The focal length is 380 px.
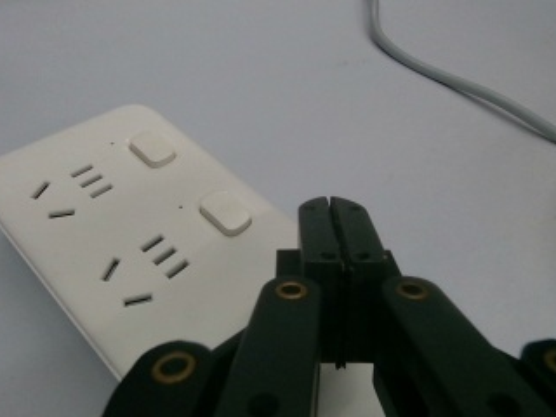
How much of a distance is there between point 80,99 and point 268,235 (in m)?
0.15

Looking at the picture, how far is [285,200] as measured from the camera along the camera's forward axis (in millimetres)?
177

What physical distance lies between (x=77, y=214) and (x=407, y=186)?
14.8 cm

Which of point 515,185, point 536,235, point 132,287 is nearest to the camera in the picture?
point 132,287

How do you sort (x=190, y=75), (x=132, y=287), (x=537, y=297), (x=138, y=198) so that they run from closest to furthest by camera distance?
(x=132, y=287) → (x=138, y=198) → (x=537, y=297) → (x=190, y=75)

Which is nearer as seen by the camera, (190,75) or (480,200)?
(480,200)

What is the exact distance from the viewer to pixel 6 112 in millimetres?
196

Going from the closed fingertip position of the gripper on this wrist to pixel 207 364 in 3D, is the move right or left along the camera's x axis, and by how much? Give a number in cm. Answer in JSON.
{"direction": "left", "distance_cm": 2.4}

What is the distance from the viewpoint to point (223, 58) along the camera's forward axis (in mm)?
249

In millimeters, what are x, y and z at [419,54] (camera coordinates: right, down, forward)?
(107, -117, 281)

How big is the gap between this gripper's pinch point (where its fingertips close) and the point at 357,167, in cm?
9.3

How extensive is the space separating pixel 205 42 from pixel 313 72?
77 millimetres

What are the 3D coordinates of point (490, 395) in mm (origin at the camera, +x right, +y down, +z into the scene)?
(27, 24, 47)

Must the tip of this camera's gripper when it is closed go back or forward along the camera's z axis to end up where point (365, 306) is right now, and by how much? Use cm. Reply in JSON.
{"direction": "back", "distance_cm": 3.4}

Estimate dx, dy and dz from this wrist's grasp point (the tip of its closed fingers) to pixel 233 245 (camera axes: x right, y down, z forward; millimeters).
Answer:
(-28, 5, 11)

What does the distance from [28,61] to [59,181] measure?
0.14 m

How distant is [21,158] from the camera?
0.14 m

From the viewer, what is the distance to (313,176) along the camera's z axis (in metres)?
0.19

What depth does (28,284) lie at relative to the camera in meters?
0.14

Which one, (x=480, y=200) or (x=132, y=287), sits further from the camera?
(x=480, y=200)

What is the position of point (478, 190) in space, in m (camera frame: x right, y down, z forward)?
(0.106, -0.010, 0.195)

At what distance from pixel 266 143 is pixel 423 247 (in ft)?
0.31

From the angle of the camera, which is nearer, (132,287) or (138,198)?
(132,287)

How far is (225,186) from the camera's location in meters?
0.14

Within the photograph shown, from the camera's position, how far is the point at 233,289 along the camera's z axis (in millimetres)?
115

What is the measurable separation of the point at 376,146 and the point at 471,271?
3.27 inches

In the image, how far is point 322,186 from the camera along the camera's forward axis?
185 millimetres
